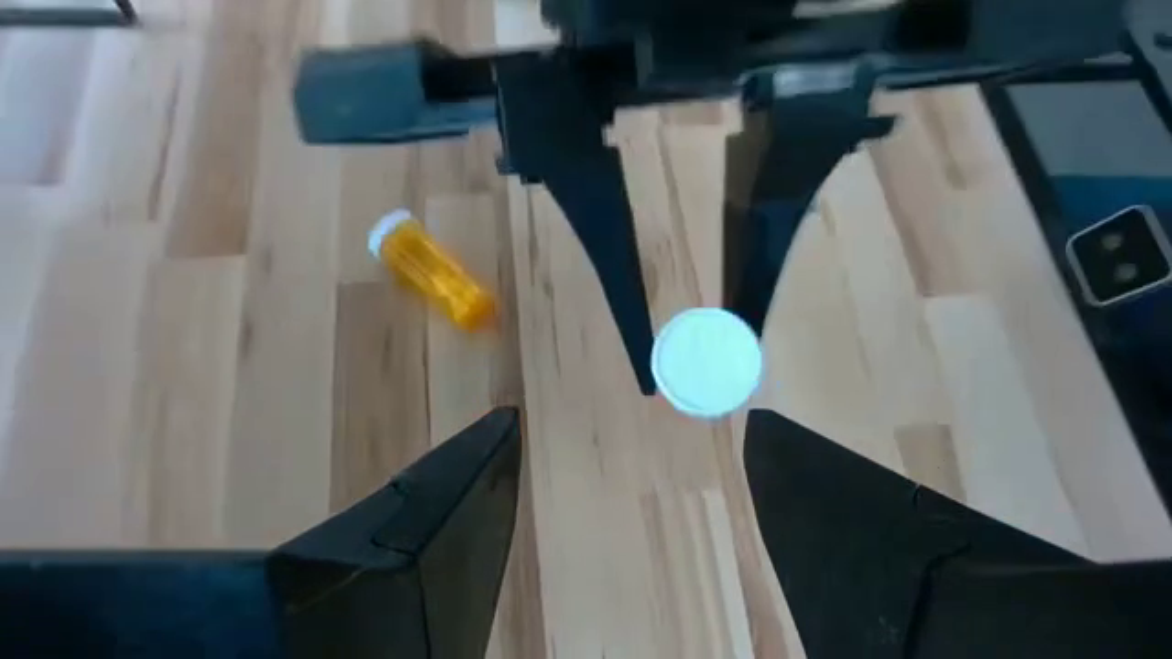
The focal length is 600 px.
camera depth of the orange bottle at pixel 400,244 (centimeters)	28.0
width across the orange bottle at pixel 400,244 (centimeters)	2.2
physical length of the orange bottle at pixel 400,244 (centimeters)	6.8
